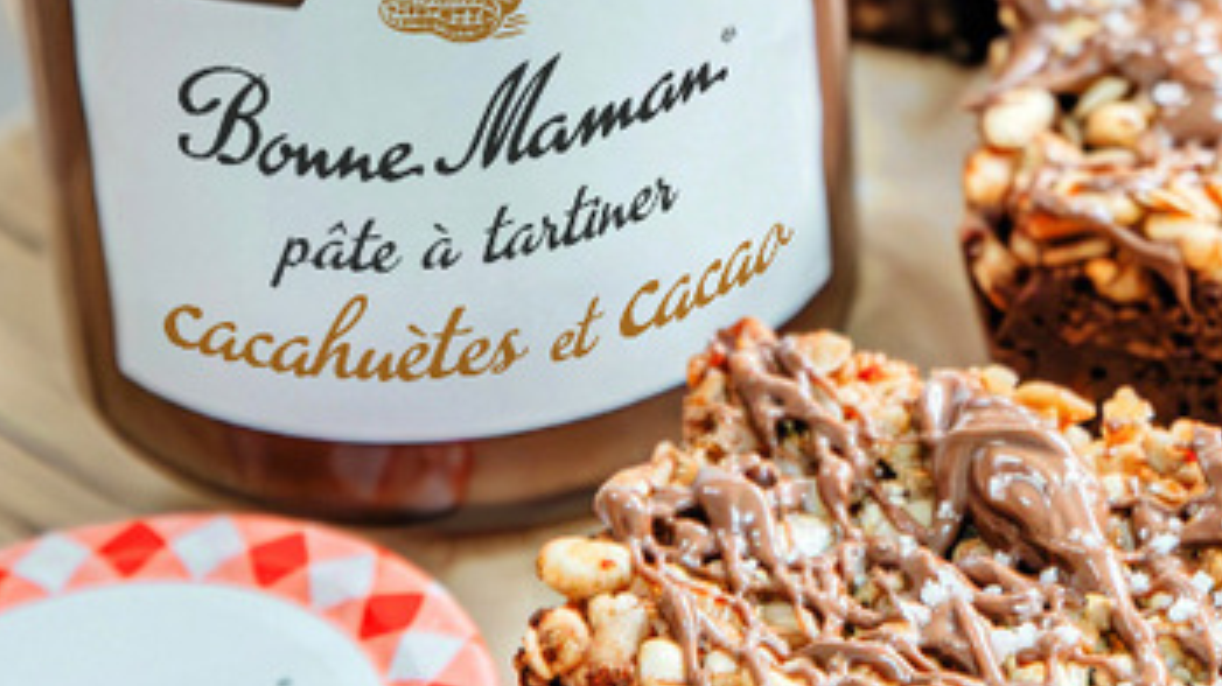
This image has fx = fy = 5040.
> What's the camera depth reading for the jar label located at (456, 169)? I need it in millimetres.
430 mm
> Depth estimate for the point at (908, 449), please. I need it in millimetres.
418 mm
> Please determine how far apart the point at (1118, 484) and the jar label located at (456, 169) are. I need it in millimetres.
65 mm
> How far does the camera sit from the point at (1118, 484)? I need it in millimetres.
413 mm
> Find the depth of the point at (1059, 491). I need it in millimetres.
408 mm
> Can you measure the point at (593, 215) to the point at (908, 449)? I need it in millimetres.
39 mm
